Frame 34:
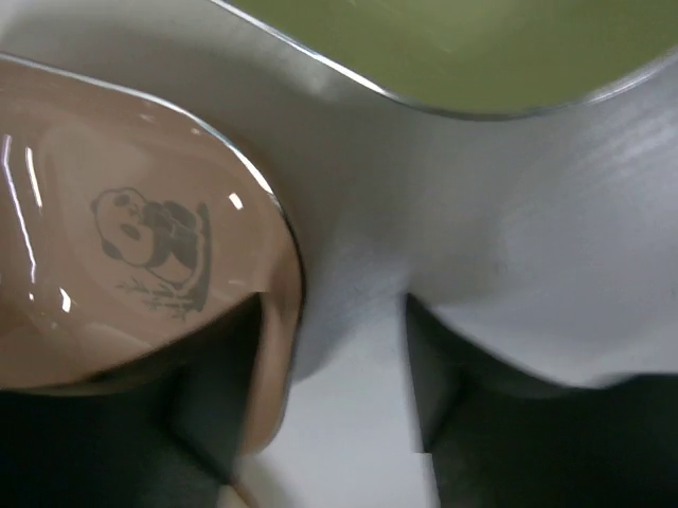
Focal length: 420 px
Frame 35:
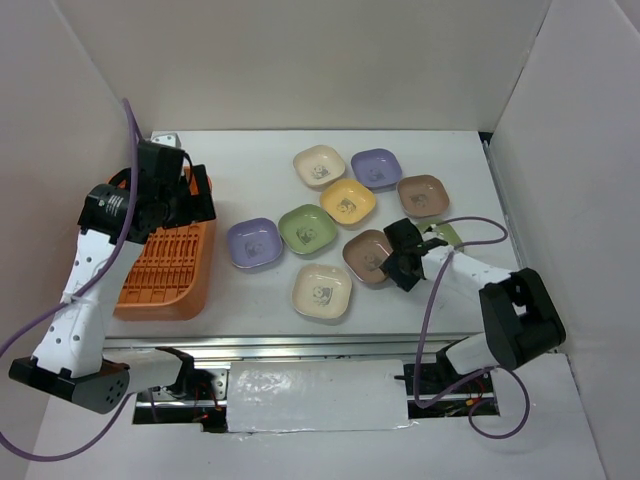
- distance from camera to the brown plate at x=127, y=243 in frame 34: 162 mm.
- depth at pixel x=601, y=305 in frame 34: 135 mm.
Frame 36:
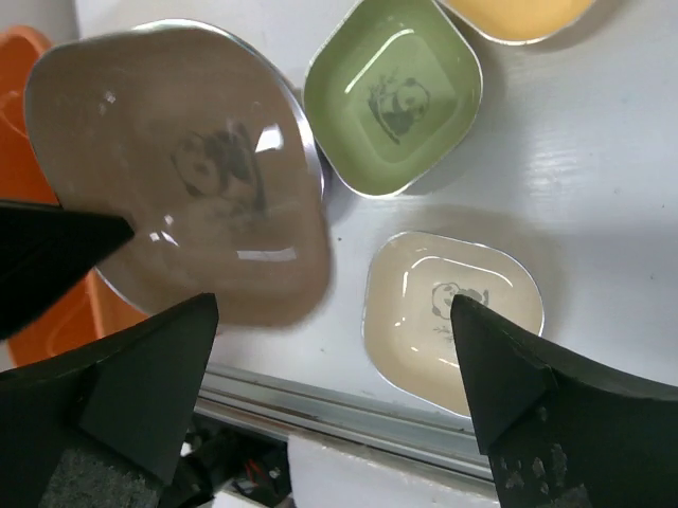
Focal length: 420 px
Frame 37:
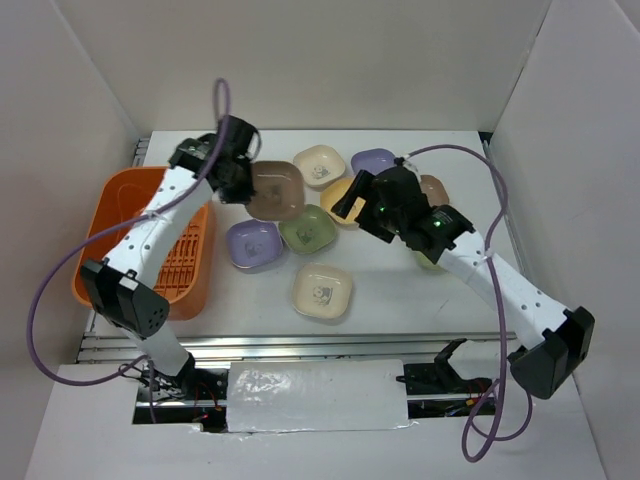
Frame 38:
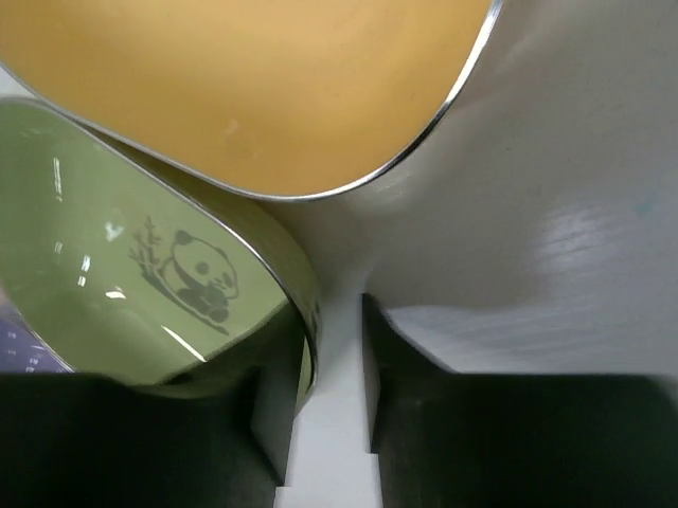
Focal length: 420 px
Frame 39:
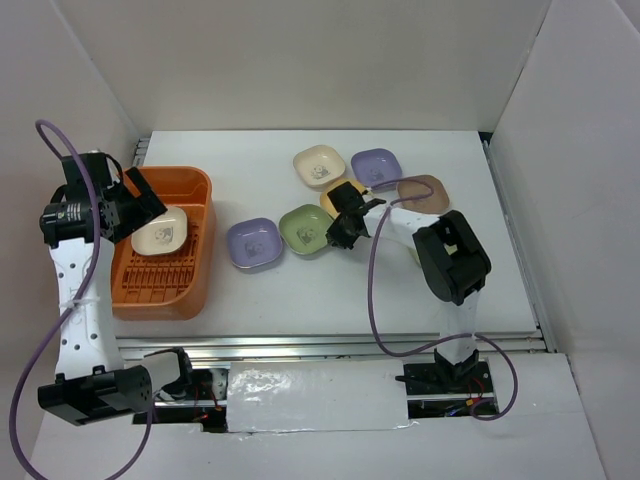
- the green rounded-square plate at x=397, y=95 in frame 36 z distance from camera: 358 mm.
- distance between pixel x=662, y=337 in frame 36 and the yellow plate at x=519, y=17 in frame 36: 243 mm.
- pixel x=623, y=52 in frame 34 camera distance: 101 mm.
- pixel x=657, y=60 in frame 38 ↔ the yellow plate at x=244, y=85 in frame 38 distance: 97 mm.
